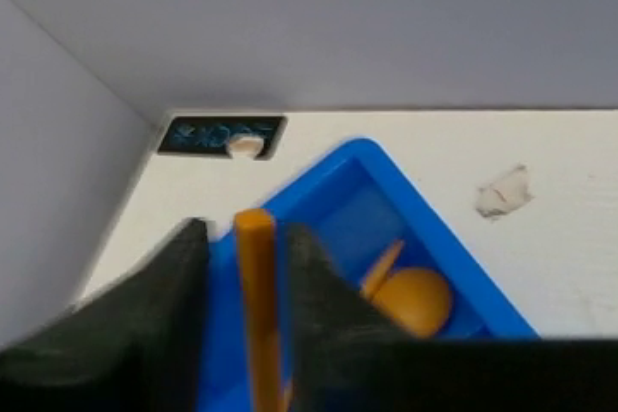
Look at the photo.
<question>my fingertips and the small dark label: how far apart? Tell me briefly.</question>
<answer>0.338 m in a straight line.</answer>
